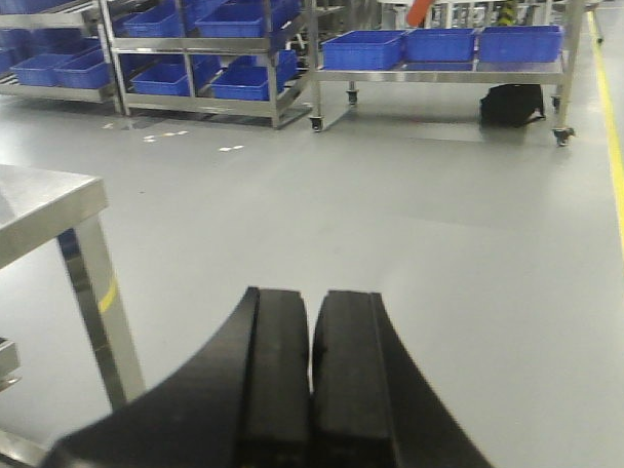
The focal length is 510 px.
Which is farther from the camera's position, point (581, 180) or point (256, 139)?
point (256, 139)

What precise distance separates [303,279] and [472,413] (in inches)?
28.04

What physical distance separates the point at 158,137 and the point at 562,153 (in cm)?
232.1

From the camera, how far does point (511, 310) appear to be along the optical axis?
5.057 feet

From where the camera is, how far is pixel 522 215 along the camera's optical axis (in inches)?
80.85

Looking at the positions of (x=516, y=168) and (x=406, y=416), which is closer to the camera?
(x=406, y=416)

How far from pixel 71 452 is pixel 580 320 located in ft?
5.409

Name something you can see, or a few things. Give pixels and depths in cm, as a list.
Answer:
- shiny steel table [33, 205]: 55.9 cm

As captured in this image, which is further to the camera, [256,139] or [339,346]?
[256,139]

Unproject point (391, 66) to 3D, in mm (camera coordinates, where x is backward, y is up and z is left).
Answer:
(-2979, 996, -470)

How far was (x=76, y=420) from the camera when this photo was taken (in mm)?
1323

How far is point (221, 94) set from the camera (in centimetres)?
331.5

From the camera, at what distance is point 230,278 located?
176.9 centimetres

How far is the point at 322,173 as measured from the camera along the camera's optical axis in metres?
2.531

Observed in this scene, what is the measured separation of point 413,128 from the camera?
3.034m

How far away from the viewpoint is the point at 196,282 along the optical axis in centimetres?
176.2

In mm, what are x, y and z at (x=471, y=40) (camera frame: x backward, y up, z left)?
(-2938, 1127, -926)

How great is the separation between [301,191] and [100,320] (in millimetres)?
1736
